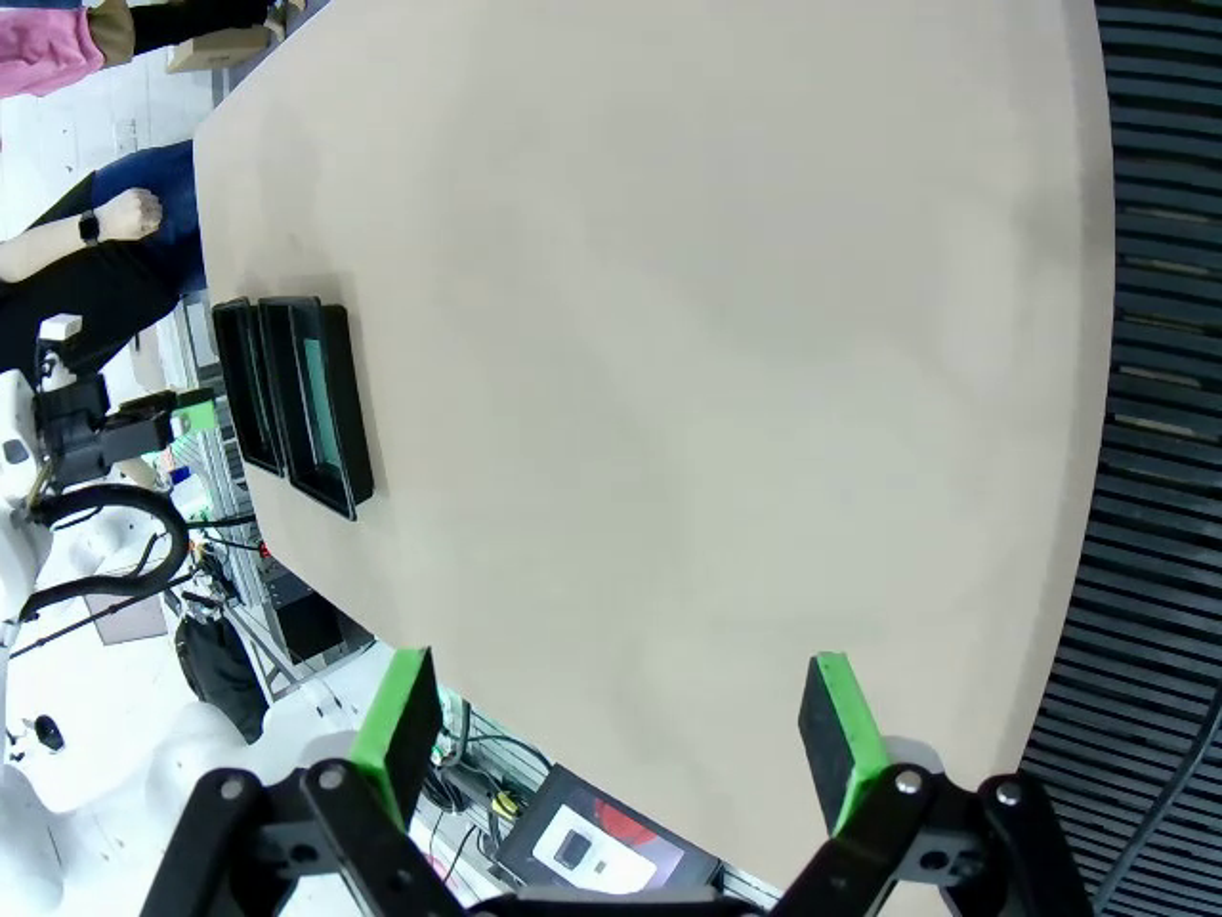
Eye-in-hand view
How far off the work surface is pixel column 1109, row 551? 0.9 inches
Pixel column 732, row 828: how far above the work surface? 0.0 inches
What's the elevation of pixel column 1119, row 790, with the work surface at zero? 0.8 inches
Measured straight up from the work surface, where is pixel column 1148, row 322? 0.7 inches
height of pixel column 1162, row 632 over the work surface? 0.9 inches
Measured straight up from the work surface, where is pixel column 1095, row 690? 0.8 inches
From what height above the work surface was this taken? 9.5 inches
